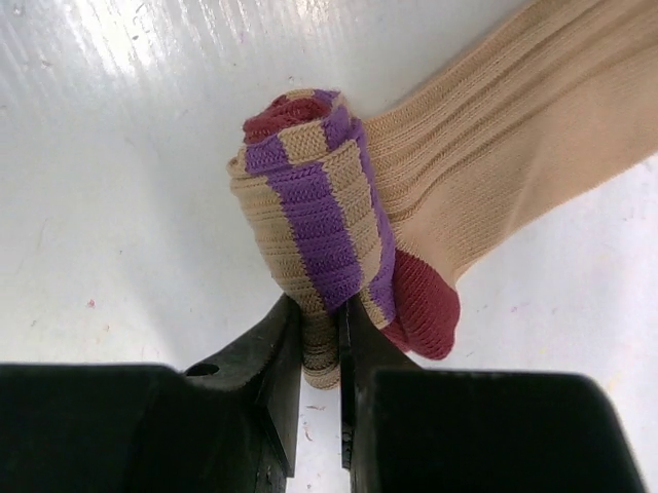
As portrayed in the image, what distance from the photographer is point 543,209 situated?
0.524 ft

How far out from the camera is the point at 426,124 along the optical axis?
0.138 metres

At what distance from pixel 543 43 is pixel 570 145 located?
38 mm

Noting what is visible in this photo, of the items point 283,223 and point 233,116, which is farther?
point 233,116

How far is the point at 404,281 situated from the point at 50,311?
135 millimetres

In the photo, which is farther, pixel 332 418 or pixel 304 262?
pixel 332 418

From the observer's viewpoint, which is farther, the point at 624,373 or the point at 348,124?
the point at 624,373

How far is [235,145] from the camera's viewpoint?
0.455ft

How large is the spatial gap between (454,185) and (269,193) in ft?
0.252

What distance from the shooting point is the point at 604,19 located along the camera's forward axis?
0.134 metres

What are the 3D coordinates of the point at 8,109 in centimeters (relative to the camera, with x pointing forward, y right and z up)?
(12.5, -10.3, 4.2)

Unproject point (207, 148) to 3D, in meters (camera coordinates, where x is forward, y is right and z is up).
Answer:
(0.138, -0.044, 0.033)

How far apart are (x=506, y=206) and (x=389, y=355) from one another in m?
0.097

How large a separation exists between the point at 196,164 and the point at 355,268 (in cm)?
6.9

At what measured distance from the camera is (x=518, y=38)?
0.436 feet

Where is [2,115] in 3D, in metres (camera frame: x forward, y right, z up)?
(0.125, -0.105, 0.040)

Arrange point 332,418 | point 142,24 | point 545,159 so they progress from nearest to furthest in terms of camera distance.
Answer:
point 142,24 < point 545,159 < point 332,418

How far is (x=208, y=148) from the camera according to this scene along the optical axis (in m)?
0.138

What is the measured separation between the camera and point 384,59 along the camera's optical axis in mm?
134

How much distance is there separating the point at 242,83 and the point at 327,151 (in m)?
0.052

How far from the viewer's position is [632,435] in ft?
0.772

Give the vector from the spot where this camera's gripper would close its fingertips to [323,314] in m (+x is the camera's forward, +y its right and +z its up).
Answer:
(-0.030, 0.001, -0.002)

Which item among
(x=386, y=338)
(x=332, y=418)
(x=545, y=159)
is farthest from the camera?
(x=332, y=418)

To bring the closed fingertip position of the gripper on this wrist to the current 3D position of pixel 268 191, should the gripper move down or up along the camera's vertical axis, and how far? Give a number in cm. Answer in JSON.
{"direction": "up", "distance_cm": 3.2}

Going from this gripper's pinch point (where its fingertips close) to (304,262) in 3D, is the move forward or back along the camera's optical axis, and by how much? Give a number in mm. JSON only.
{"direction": "back", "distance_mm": 39}

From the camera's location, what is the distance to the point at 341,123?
0.102 m

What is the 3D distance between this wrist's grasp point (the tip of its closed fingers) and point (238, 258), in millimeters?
36
